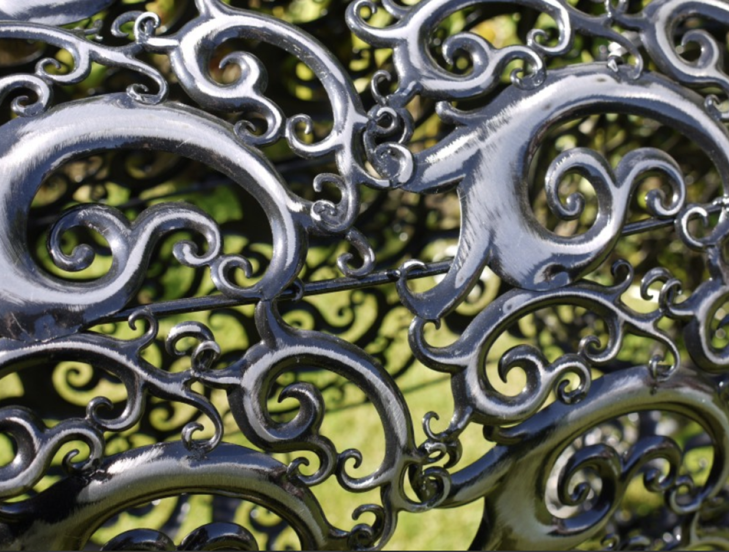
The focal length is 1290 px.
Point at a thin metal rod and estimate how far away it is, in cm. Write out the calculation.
Location: (335, 284)
Edge pixels: (99, 323), (720, 209)
Span in pixels = √((720 − 99)² + (323 − 209)²) = 631 px
Real span ≈ 58.0 cm
Distance from the camera = focal length × real span / span in pixels = 1290 × 58.0 / 631 = 118.6 cm
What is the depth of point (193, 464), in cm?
116.3
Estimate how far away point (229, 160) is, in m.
1.155
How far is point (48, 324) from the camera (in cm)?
112.2
